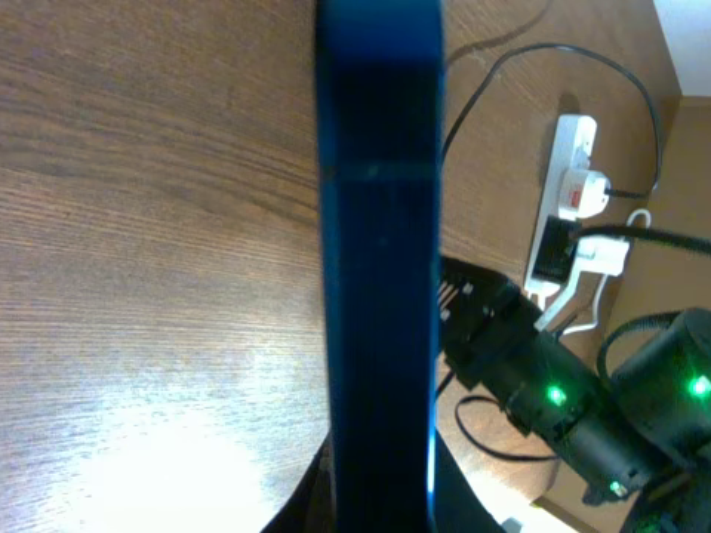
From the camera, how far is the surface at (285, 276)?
30.3 cm from the camera.

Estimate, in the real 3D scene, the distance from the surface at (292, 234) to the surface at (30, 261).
They're about 13.4 cm apart.

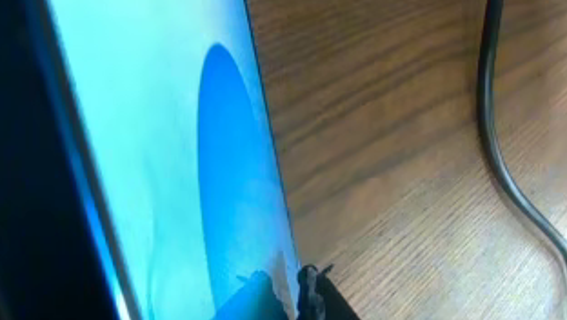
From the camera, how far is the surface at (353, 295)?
14.6 cm from the camera.

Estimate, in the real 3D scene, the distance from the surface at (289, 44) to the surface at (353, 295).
They're about 6.4 cm apart.

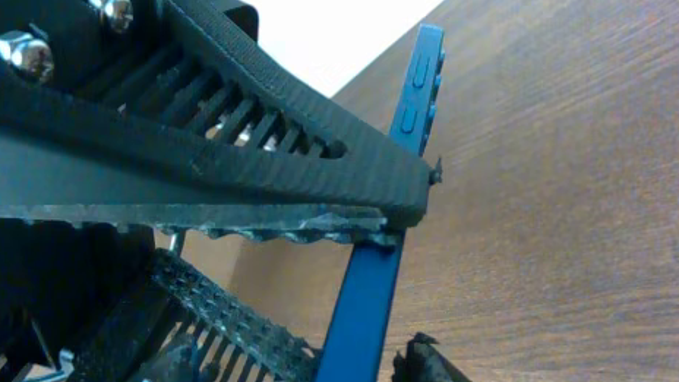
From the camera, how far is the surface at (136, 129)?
6.2 cm from the camera.

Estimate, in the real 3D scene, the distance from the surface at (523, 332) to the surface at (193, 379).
They're about 26.0 cm apart.

